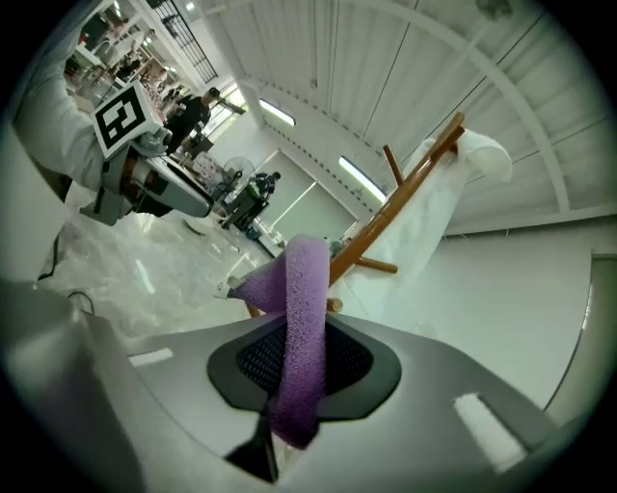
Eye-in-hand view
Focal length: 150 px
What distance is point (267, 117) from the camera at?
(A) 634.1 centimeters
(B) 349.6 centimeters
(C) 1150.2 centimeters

B

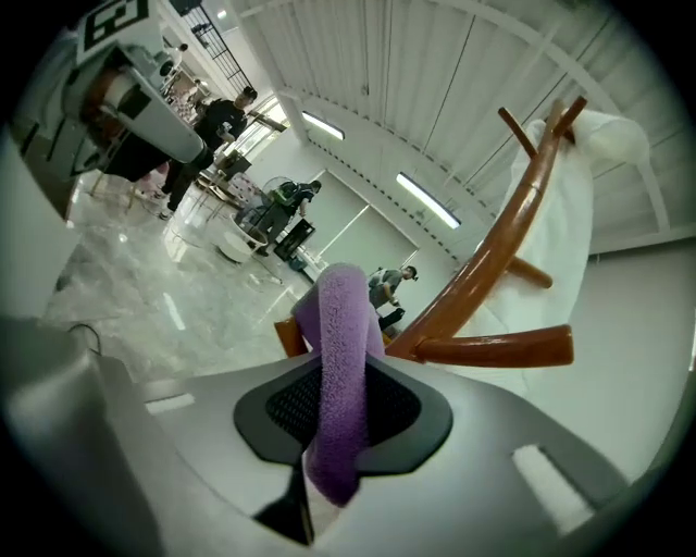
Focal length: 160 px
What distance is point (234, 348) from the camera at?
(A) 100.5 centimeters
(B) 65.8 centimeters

A

